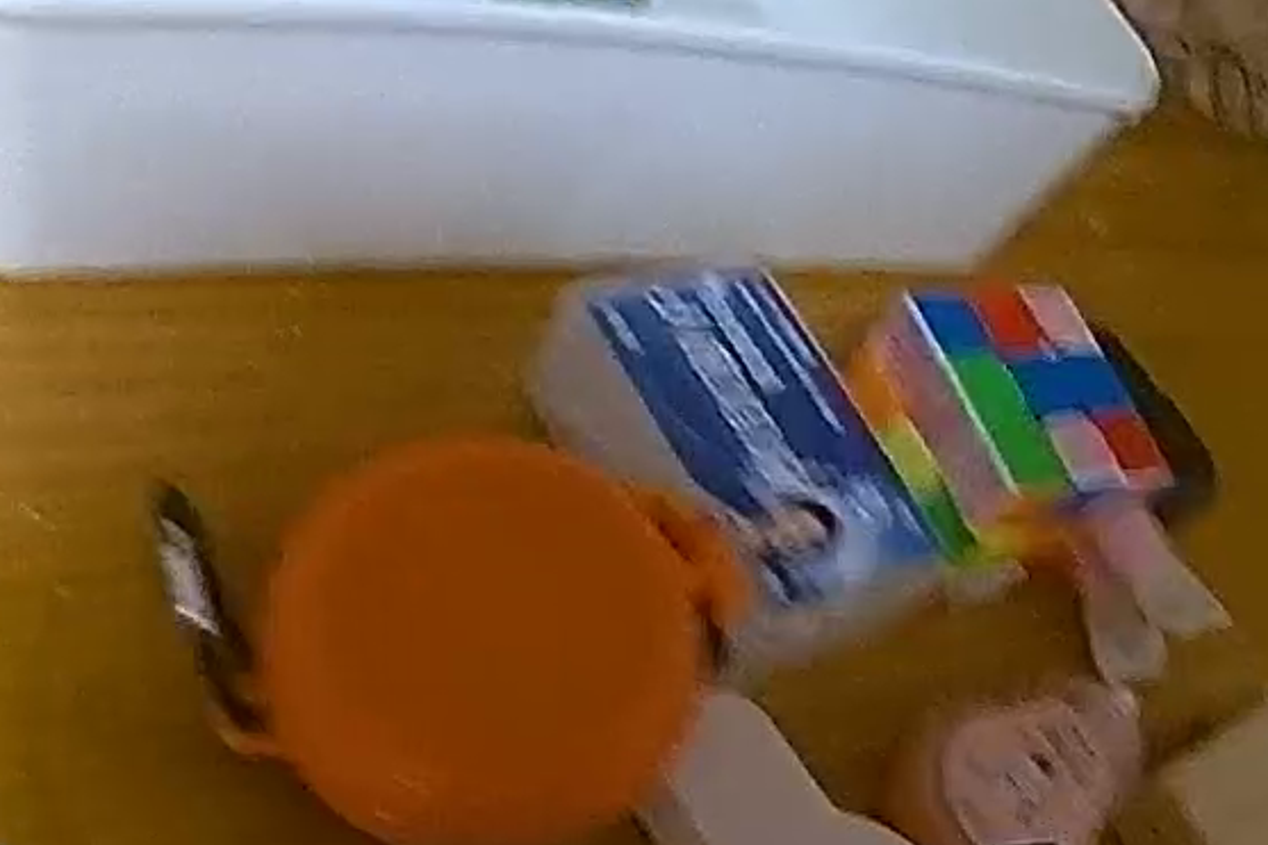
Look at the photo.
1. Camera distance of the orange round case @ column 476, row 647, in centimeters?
about 23.1 cm
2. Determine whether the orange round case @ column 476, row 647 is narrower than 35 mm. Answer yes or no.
no
